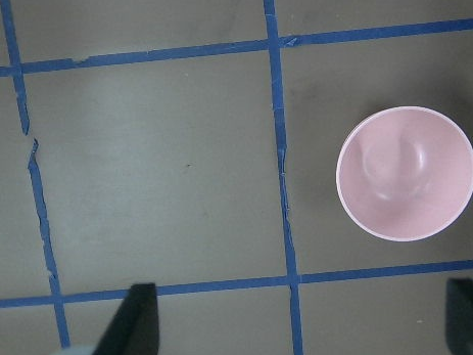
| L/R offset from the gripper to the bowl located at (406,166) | right by 123 millimeters |
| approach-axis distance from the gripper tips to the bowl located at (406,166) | 299 millimeters |
